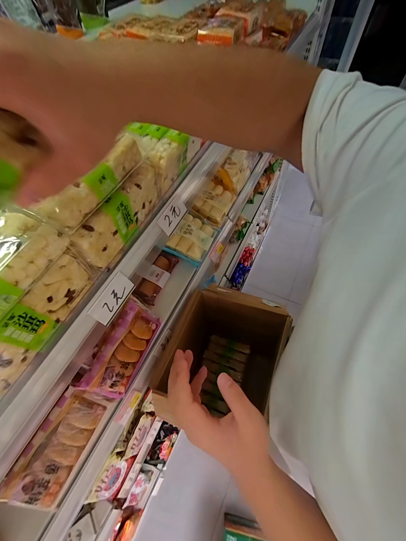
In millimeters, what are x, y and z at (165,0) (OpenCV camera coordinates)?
(-139, -987, 823)

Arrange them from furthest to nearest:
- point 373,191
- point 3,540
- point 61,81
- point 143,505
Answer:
1. point 143,505
2. point 3,540
3. point 373,191
4. point 61,81

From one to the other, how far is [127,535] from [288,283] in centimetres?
156.5

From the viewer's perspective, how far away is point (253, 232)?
1.613 meters

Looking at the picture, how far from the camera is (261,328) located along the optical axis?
2.097 feet

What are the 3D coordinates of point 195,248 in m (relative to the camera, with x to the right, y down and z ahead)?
(-0.022, -0.063, 0.640)

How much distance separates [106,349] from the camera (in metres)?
0.458

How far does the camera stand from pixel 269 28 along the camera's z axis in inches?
23.89

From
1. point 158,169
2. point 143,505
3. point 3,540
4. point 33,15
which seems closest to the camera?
point 158,169

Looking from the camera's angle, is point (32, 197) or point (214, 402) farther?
point (214, 402)

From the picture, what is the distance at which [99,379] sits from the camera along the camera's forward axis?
437 mm

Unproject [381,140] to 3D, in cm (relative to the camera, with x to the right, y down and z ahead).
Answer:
(17.9, -13.0, 22.6)

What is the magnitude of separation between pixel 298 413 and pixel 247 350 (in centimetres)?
46.0

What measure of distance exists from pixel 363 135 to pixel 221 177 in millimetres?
556

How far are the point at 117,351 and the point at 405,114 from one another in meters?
0.558

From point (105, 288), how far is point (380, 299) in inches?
12.55

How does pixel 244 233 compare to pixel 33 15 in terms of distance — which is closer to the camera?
pixel 33 15

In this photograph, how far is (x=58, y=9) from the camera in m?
0.596

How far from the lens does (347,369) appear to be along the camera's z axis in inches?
8.93

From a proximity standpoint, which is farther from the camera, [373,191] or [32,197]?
[373,191]

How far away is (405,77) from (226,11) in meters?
0.384

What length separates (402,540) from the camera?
0.537 feet

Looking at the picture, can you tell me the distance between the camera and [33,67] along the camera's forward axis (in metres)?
0.133
